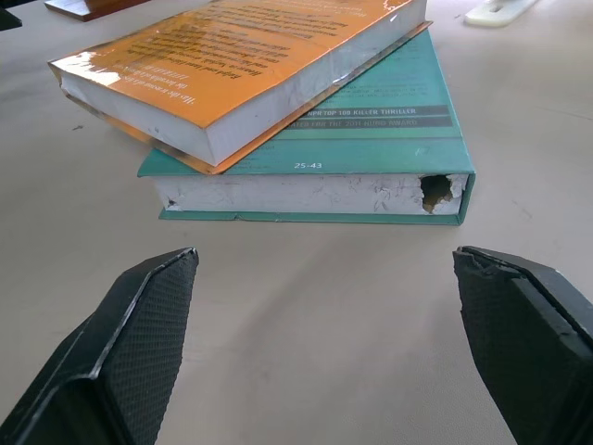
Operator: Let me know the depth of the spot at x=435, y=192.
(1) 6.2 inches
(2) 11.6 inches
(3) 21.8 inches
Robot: (1)
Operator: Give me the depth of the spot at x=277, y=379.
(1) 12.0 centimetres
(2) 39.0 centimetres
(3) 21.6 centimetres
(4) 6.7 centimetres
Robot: (1)
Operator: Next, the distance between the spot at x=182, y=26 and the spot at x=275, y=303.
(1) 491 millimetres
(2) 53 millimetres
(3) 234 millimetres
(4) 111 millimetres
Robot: (3)
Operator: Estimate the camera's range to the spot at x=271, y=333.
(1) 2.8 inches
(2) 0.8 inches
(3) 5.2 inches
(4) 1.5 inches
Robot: (3)
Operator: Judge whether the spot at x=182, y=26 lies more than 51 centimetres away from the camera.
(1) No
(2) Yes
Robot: (1)
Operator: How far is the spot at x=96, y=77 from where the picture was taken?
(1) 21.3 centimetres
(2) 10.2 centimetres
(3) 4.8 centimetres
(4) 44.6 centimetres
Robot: (1)
